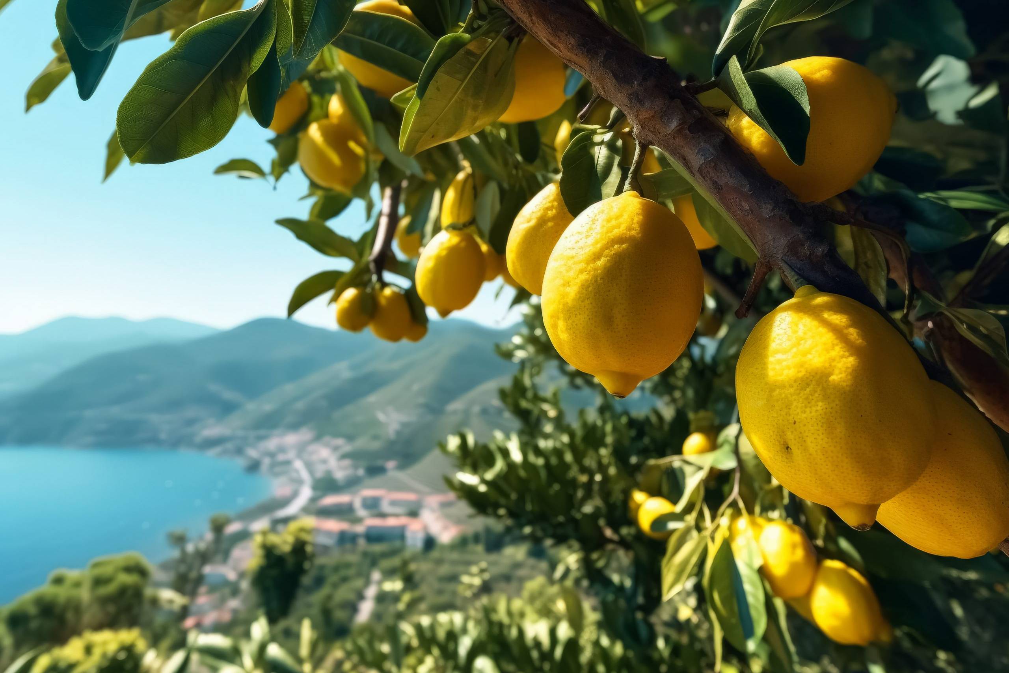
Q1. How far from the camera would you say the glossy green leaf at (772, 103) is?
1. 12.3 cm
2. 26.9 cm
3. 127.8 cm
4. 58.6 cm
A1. 2.

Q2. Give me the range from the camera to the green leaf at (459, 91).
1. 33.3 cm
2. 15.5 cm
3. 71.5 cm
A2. 1.

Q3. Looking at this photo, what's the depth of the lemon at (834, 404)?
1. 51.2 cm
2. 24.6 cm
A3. 2.

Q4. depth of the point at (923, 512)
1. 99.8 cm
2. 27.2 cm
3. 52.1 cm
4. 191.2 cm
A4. 2.

